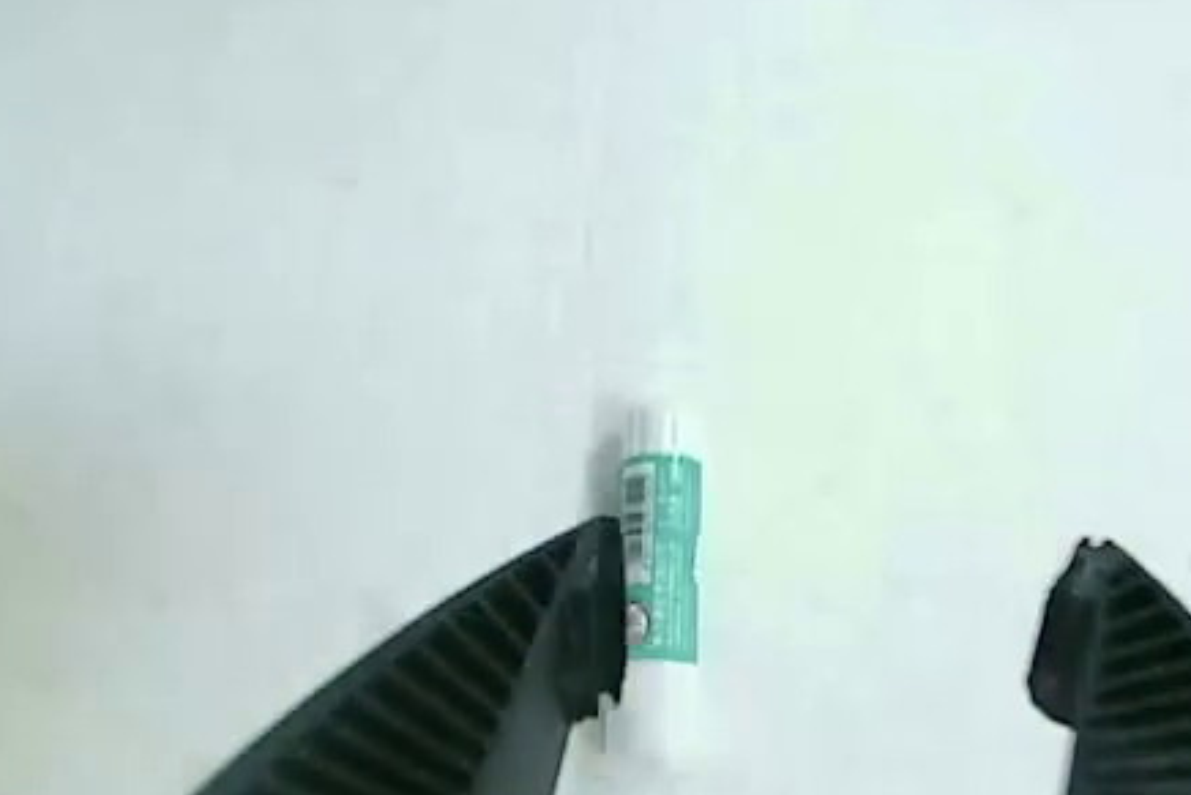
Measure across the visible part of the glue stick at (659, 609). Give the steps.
Real size ≈ 8.6 cm
Edges: (656, 760), (664, 410)
Apparent size = √((664 − 656)² + (760 − 410)²) = 350 px
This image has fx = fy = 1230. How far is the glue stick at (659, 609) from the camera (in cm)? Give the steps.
Distance = focal length × real size / apparent size = 1230 × 8.6 / 350 = 30.2 cm
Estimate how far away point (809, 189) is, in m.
0.369
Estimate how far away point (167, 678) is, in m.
0.280
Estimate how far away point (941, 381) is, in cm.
35.6
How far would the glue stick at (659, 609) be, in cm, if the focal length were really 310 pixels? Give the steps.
Distance = focal length × real size / apparent size = 310 × 8.6 / 350 = 7.6 cm
